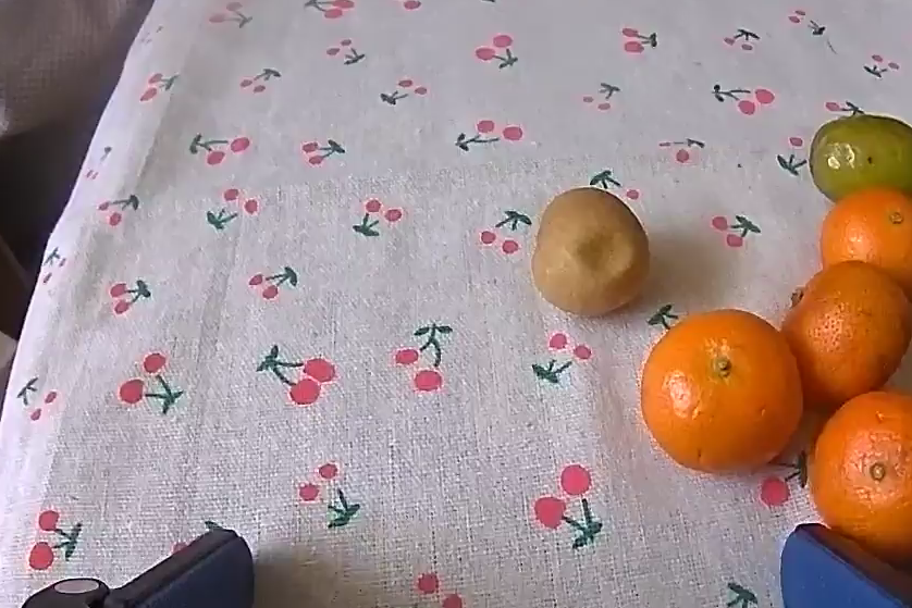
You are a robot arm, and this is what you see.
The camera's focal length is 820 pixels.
### Quick check: is the orange seen at (721, 386) more than 8 centimetres wide?
no

### With the gripper camera fixed, should the orange seen at (721, 386) be shifted right or left to centre it horizontally?
left

